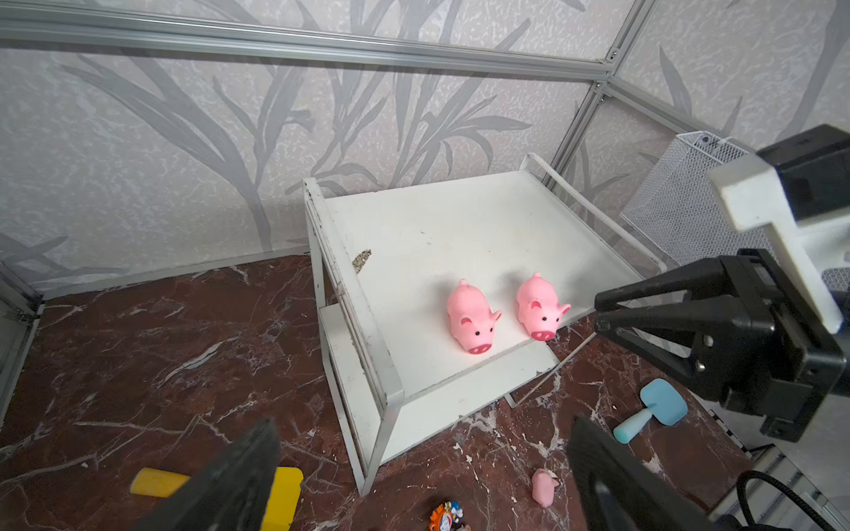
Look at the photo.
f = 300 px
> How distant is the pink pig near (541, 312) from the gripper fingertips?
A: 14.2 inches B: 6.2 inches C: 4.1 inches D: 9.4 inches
B
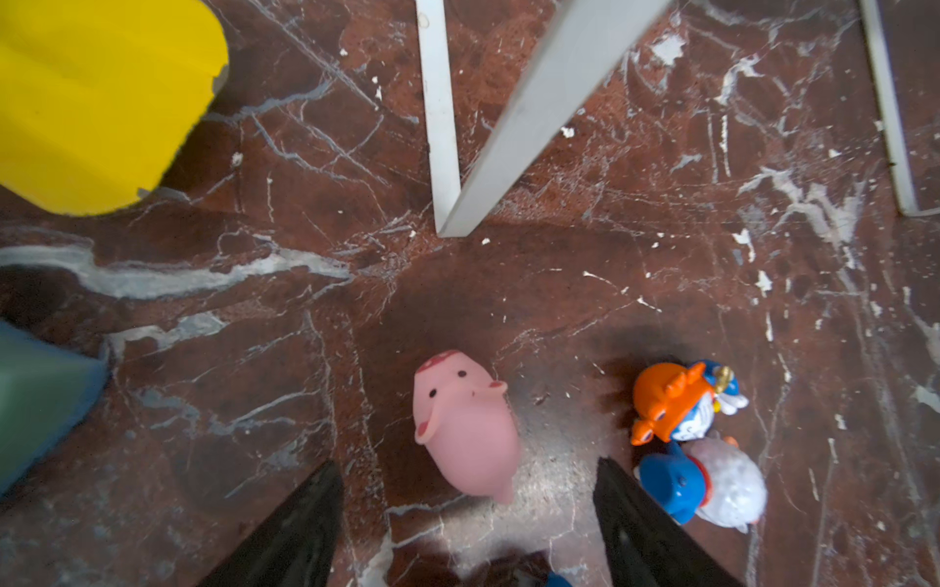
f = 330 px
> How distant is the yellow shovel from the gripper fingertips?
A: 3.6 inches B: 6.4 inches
B
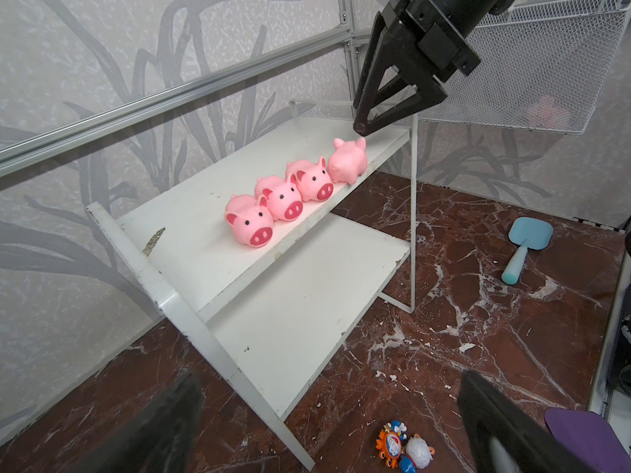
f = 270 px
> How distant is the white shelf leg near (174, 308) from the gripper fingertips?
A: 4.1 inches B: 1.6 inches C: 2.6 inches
A
